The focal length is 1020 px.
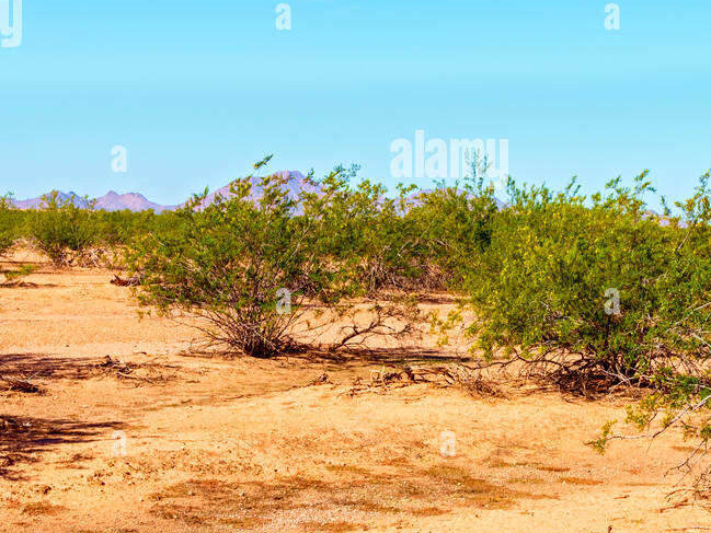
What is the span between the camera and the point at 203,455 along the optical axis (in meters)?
10.8

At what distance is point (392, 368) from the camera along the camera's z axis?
17054mm

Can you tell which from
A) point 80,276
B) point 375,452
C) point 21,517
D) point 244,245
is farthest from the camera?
point 80,276

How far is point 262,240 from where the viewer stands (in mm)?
18149

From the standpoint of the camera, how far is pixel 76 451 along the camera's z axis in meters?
10.8

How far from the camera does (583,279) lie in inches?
552

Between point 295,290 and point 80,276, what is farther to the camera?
point 80,276

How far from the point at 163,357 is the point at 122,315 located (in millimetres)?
6567

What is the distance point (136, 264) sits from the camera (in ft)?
60.6

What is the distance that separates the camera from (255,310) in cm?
1824

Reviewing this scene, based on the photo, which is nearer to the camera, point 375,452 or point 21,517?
point 21,517

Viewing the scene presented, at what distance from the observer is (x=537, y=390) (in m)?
14.7

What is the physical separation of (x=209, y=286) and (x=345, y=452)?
7409mm

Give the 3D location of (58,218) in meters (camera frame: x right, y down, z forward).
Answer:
(-10.82, -1.80, 38.49)

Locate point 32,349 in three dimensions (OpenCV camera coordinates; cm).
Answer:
(-550, 141, 1816)

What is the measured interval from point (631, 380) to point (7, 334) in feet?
38.1

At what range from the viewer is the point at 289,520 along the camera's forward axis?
29.0ft

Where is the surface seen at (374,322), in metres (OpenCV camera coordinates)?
(0.36, 1.04, 19.15)

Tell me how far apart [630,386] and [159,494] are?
7.57 meters

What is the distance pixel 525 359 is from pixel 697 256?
2856 millimetres

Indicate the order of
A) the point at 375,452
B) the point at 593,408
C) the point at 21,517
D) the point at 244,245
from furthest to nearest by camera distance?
1. the point at 244,245
2. the point at 593,408
3. the point at 375,452
4. the point at 21,517

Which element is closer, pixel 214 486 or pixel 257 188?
pixel 214 486

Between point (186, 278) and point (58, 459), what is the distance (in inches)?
312
